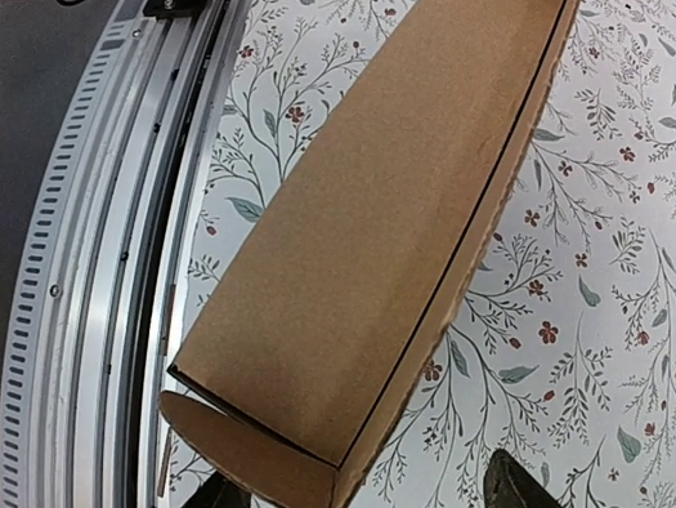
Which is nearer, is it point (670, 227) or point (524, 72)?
point (524, 72)

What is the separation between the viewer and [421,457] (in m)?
0.283

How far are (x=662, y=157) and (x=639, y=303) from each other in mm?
159

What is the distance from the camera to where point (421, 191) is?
142mm

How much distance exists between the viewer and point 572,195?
1.101 feet

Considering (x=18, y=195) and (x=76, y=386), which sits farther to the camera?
(x=18, y=195)

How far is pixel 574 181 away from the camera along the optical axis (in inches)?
13.36

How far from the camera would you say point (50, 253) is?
0.330 metres

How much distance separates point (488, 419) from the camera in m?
0.288

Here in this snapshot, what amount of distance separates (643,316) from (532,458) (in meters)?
0.152

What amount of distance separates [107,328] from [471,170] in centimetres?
29.8

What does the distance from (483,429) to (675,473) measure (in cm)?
19.2

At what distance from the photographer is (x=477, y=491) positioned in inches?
10.75

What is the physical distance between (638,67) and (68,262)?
604mm

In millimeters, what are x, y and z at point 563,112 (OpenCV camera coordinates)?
(210, -132, 359)

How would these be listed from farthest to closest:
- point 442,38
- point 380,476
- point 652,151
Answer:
1. point 652,151
2. point 380,476
3. point 442,38

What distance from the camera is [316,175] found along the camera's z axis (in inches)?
5.71

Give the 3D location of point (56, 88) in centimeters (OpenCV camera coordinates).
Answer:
(-30.6, -17.6, 38.5)

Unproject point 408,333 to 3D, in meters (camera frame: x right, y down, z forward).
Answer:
(0.021, 0.024, 0.131)

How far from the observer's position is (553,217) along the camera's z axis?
0.330 metres

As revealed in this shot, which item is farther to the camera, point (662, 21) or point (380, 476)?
point (662, 21)

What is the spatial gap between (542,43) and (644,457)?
1.059ft

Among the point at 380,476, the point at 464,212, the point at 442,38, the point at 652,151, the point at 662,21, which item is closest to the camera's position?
the point at 464,212
